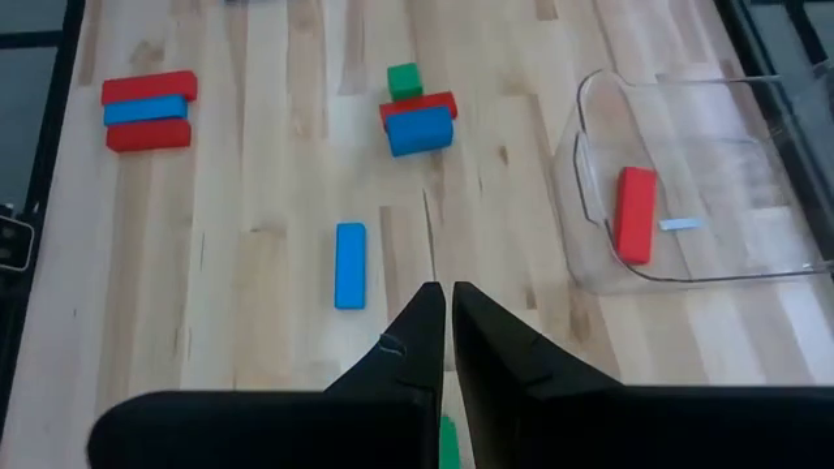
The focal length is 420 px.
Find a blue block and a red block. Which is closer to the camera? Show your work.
Blue block: pixel (348, 229), depth ~ 37.9 cm
Red block: pixel (158, 85), depth ~ 42.7 cm
Comparison: 37.9 < 42.7
Closer: blue block
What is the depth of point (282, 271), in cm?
38.1
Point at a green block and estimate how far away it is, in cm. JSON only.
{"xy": [404, 73], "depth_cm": 41.6}
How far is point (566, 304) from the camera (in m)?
0.372
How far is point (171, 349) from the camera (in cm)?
36.0
